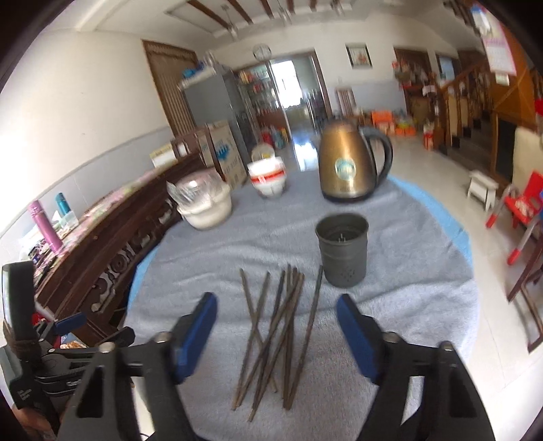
the surface at (339,362) to the surface at (372,208) straight line:
36.4 centimeters
measured distance the surface at (294,347) to the surface at (324,221):
18.5 centimeters
depth reading for the surface at (372,208):
45.9 centimeters
